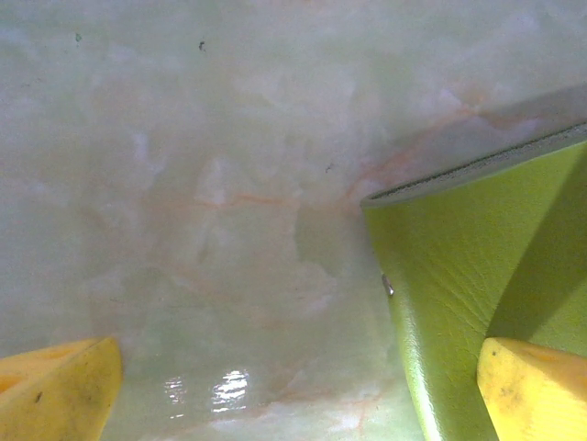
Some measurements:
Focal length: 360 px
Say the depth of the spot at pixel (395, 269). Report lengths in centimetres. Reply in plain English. Relative to the camera, the spot at pixel (395, 269) sits at a depth of 8.6 cm.
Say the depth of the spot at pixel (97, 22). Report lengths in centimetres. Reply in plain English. Relative to the camera, the spot at pixel (97, 22) sits at a depth of 8.4 cm.
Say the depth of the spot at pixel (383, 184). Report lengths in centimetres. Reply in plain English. Relative to the camera, the spot at pixel (383, 184) sits at a depth of 9.7 cm.
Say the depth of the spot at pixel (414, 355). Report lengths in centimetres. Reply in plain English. Relative to the camera, the spot at pixel (414, 355) sits at a depth of 9.0 cm.
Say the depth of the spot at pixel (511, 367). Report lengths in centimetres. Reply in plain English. Relative to the camera, the spot at pixel (511, 367) sits at a depth of 8.0 cm.
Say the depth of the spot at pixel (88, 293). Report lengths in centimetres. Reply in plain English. Relative to the camera, the spot at pixel (88, 293) sits at a depth of 9.2 cm.
